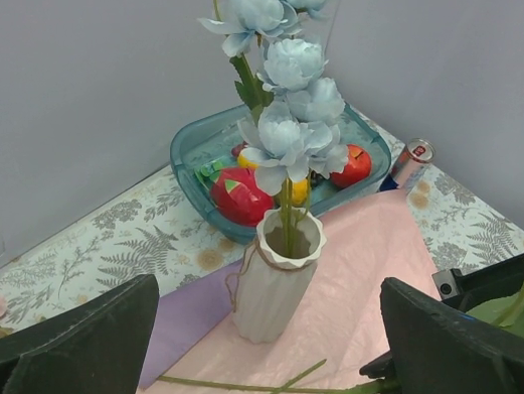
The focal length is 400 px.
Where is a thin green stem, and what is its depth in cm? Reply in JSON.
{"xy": [367, 389], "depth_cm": 14.4}
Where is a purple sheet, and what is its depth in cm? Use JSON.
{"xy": [189, 312], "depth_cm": 56.6}
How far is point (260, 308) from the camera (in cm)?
47.2
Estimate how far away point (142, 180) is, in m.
0.705
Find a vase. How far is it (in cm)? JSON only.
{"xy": [274, 282], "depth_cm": 41.6}
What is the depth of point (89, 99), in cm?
51.7
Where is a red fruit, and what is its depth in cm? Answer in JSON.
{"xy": [356, 171], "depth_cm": 70.4}
